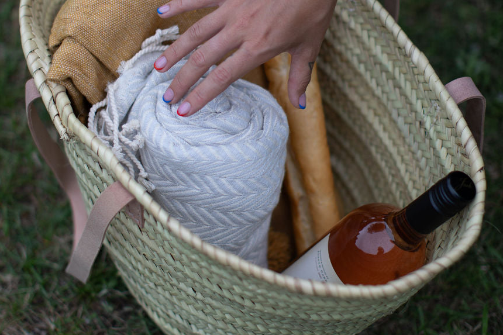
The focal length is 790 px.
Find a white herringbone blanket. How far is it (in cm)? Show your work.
Position in the image: (199, 151)
Opposite edges: (119, 76), (268, 216)
Span in pixels = √((268 − 119)² + (216 − 76)²) = 204 px
Physical span ≈ 16.3 cm
Distance = focal length × physical span / span in pixels = 790 × 16.3 / 204 = 63.1 cm
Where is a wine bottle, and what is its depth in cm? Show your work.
Position in the image: (383, 236)
Opposite edges: (283, 273), (475, 189)
Span in pixels = √((475 − 283)² + (273 − 189)²) = 210 px
Physical span ≈ 17.1 cm
Distance = focal length × physical span / span in pixels = 790 × 17.1 / 210 = 64.3 cm
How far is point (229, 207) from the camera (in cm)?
62.4
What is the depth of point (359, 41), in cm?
77.6
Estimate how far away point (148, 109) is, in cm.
62.6
